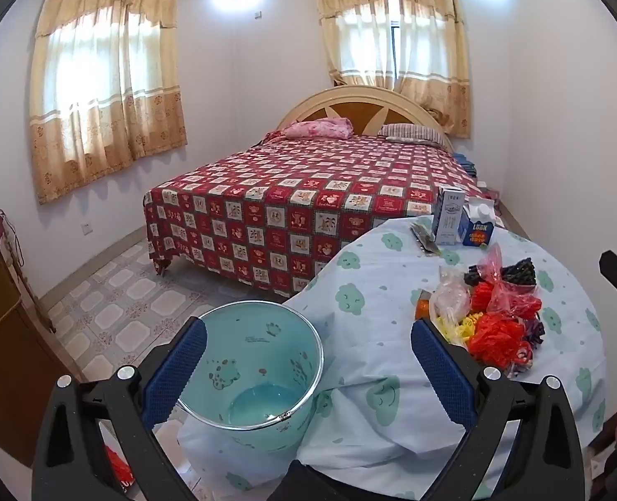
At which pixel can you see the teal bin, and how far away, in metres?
(258, 374), 0.481 metres

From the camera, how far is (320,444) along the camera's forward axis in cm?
24.6

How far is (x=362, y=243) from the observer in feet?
1.738

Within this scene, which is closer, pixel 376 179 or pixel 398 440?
pixel 398 440

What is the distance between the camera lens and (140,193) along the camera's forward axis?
1.877 meters

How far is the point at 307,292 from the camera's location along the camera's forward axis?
52.5cm

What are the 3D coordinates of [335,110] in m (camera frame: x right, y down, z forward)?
(0.282, -1.491, 2.425)

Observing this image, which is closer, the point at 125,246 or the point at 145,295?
the point at 145,295

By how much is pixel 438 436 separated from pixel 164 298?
147.7 centimetres

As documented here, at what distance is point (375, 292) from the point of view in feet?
1.312

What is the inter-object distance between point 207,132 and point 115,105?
3.938ft

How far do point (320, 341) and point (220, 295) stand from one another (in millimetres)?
1116

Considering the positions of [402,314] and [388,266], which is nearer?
[402,314]

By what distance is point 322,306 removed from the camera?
0.404 metres

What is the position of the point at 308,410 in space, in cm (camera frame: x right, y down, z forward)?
(0.1, 21.9, 30.2)

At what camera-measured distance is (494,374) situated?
0.201ft

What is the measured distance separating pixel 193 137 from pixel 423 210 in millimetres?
2440

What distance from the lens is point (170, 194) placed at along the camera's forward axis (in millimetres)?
1106
